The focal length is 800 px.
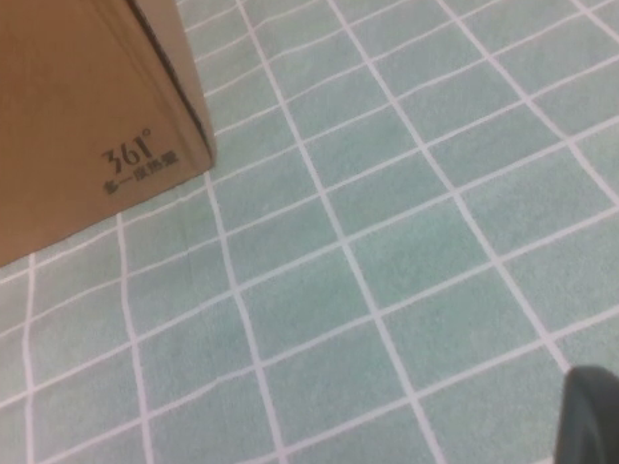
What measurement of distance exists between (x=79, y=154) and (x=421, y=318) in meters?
0.175

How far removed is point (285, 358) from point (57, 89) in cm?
14.8

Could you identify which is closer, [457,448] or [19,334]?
[457,448]

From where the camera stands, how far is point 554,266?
0.827 feet

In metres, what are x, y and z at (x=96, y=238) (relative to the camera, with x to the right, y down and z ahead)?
(-0.097, 0.003, 0.372)

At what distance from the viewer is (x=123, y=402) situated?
0.954ft

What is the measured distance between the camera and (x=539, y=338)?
0.772 feet

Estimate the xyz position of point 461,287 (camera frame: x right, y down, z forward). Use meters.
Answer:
(0.049, 0.018, 0.260)

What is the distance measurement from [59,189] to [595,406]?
301mm

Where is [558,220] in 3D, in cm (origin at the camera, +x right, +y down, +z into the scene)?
(8.2, -0.4, 26.6)

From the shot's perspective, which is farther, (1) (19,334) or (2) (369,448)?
(1) (19,334)

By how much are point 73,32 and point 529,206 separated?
0.182 metres

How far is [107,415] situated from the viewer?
29.0 cm

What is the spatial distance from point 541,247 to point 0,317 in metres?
0.235

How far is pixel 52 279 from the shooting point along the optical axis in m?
0.363

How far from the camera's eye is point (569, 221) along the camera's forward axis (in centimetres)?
26.3

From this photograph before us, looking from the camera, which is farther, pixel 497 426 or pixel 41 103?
pixel 41 103

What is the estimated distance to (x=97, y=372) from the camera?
308mm

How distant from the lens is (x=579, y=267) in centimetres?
24.8

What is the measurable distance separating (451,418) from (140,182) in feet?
0.654

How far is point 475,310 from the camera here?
25.2cm
